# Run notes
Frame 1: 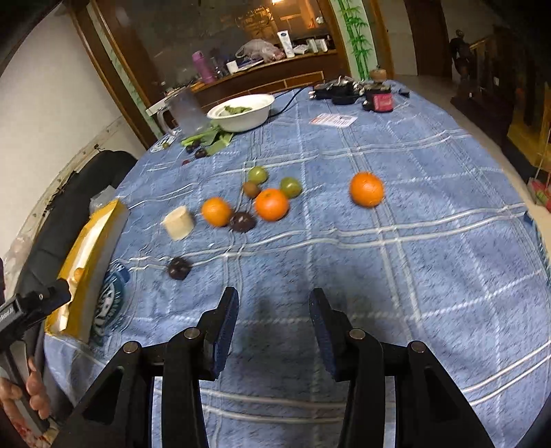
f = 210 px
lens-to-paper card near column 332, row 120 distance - 0.346 m
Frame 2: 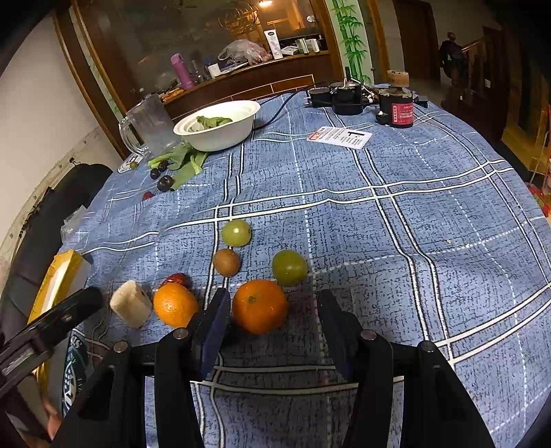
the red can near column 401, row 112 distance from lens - 0.228 m
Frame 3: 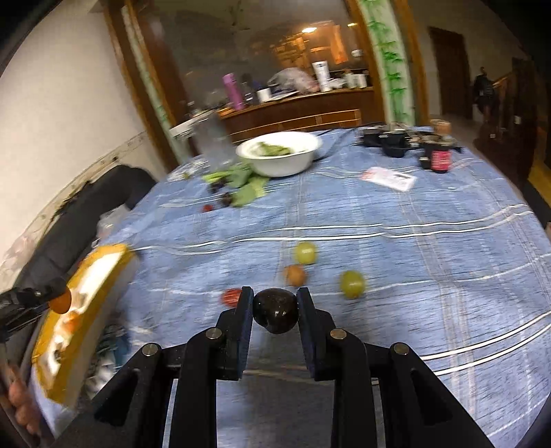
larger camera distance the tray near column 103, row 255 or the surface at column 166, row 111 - the surface at column 166, row 111
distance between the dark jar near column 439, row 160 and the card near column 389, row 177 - 0.105 m
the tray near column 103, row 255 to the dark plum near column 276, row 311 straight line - 0.412 m
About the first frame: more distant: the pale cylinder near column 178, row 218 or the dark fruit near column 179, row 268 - the pale cylinder
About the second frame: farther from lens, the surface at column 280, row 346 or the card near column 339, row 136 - the card near column 339, row 136
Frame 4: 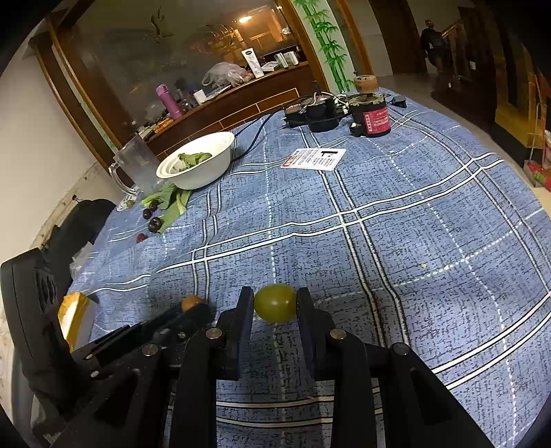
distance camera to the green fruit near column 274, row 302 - 0.114 m
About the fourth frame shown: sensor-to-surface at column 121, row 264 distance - 0.294 m
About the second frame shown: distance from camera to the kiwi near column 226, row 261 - 0.161 m
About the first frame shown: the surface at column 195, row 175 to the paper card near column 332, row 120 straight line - 0.276 m
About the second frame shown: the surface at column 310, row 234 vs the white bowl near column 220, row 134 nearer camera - the surface at column 310, row 234
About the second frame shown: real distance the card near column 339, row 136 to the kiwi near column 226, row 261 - 0.230 m
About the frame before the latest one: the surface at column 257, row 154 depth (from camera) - 0.398 m
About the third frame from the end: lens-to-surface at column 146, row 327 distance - 0.156 m
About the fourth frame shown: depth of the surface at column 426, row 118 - 0.214 m
